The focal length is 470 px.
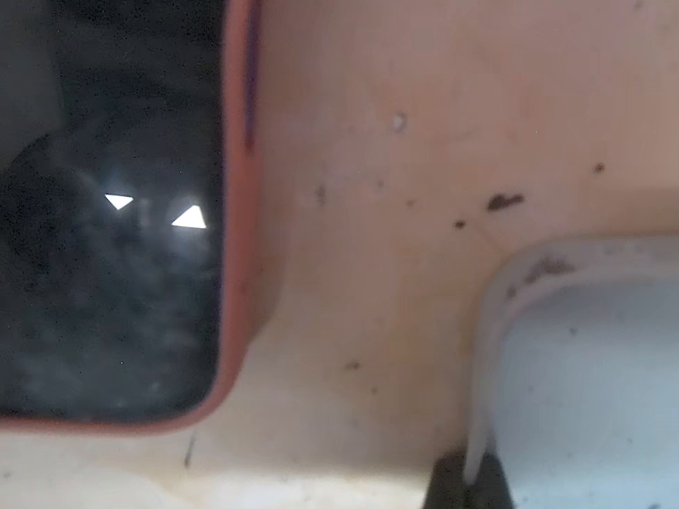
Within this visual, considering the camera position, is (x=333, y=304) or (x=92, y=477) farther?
(x=92, y=477)

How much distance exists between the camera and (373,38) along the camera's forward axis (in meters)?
0.056

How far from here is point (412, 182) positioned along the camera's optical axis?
0.065m

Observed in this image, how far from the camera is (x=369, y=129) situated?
62mm

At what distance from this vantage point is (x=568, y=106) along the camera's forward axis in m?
0.057

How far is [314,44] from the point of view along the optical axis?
57mm

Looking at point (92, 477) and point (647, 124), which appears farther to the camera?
point (92, 477)

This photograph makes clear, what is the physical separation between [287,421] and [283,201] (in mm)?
40

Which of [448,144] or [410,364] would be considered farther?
[410,364]

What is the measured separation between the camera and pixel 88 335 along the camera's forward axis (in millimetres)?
73

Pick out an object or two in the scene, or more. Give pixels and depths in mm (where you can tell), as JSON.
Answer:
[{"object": "table", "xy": [654, 23], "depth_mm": 50}, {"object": "orange-cased phone", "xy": [4, 169]}]

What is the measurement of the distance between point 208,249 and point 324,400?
34 mm

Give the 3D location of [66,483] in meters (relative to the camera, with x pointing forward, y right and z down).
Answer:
(0.098, -0.044, 0.036)

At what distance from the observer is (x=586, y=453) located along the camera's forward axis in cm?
8.9

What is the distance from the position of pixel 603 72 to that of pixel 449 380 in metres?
0.054

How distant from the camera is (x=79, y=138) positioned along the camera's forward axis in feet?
0.206

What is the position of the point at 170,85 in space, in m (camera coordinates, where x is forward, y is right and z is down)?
(0.059, -0.018, -0.018)
